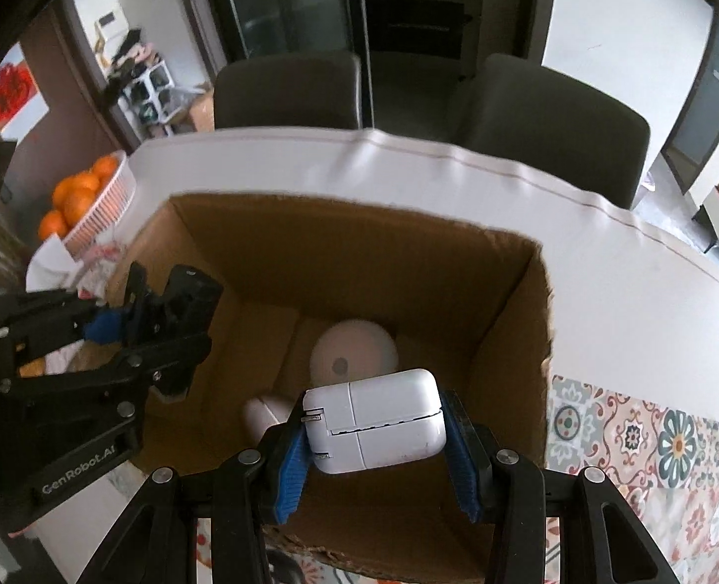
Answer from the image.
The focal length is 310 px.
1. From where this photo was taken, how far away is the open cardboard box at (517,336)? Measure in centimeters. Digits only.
13.3
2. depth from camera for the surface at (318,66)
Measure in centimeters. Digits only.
42.5
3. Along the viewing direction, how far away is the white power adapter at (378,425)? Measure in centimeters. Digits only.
8.4
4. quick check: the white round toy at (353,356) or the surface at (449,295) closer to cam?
surface at (449,295)
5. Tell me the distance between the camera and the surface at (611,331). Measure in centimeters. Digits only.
24.4
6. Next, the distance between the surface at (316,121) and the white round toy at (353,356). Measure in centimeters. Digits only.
45.3
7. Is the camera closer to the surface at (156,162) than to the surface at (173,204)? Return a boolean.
False
